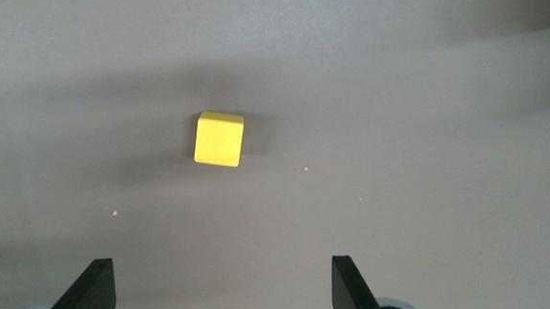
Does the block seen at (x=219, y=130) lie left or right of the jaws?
The answer is left.
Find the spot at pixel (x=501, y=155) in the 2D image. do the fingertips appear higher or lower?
The fingertips are lower in the 2D image.
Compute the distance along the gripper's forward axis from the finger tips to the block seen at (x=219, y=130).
Looks like 23.9 cm.
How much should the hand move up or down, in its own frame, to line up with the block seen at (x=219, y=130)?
The gripper should go 3.1 cm up.
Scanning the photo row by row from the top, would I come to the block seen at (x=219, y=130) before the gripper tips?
Yes.
